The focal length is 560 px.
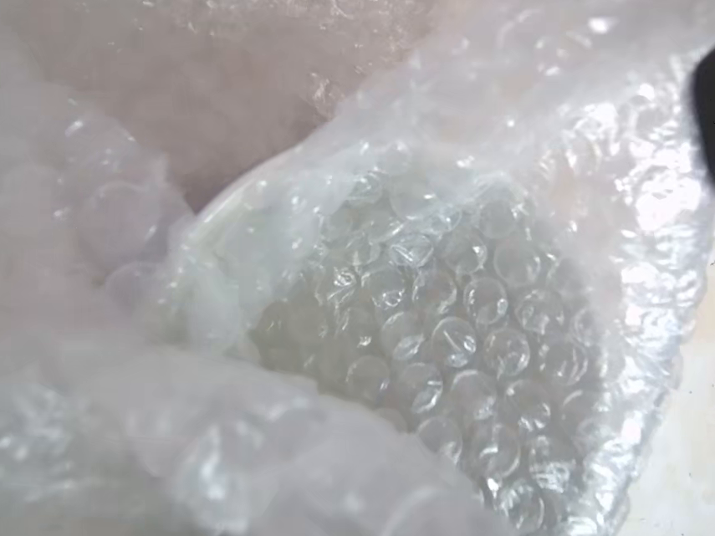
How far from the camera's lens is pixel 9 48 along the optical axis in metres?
0.152

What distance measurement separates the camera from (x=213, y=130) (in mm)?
167

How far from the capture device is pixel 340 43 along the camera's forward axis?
0.176 meters

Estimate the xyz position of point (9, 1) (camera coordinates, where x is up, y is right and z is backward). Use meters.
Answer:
(0.066, -0.089, -0.152)

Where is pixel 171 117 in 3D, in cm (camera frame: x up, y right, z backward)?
(4.1, -5.2, -16.4)

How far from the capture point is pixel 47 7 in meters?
0.154

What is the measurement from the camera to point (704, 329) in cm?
22.2

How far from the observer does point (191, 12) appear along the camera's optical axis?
0.164 meters

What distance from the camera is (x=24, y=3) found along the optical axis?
0.153m

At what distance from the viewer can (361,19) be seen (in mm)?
177

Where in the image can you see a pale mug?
(430,327)
